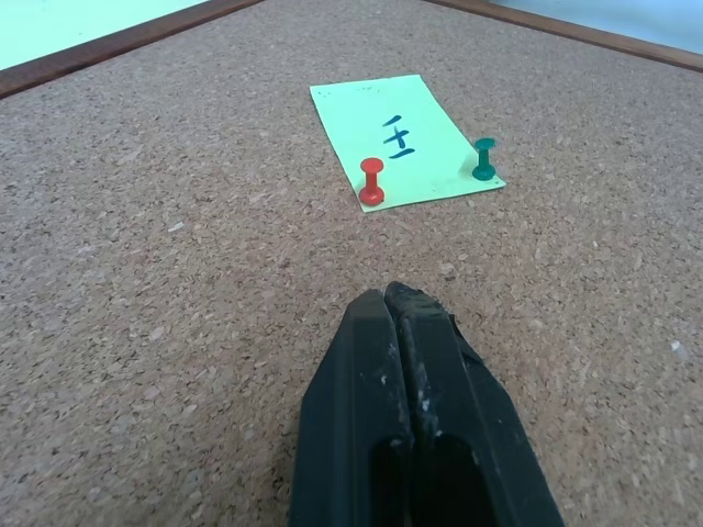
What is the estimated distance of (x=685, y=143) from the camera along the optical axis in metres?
0.17

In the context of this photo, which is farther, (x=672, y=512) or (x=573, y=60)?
(x=573, y=60)

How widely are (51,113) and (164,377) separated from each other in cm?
13.2

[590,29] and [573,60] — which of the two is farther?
[590,29]

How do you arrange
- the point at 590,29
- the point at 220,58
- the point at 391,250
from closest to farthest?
the point at 391,250, the point at 220,58, the point at 590,29

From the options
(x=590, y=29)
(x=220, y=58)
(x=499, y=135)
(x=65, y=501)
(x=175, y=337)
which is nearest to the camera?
(x=65, y=501)

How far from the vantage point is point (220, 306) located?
0.360 feet

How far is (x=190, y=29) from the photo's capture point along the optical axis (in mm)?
229

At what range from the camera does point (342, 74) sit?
0.652ft

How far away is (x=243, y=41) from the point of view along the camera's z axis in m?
0.22

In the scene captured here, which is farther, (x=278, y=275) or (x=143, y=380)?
(x=278, y=275)

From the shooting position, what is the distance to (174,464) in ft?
0.28

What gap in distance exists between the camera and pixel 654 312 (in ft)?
0.38

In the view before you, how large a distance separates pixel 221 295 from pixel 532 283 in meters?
0.08

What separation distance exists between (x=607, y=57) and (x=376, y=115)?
0.14m

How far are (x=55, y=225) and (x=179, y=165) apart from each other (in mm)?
42

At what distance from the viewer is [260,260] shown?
120mm

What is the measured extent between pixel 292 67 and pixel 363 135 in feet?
0.21

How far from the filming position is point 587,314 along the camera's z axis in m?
0.11

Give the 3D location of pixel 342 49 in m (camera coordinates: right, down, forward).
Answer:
(-0.005, -0.109, 0.216)

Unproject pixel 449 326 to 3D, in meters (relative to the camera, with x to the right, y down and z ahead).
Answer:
(0.017, 0.010, 0.075)

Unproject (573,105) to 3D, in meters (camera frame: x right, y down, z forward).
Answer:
(0.096, -0.070, 0.187)

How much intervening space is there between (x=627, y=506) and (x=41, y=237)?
6.20 inches
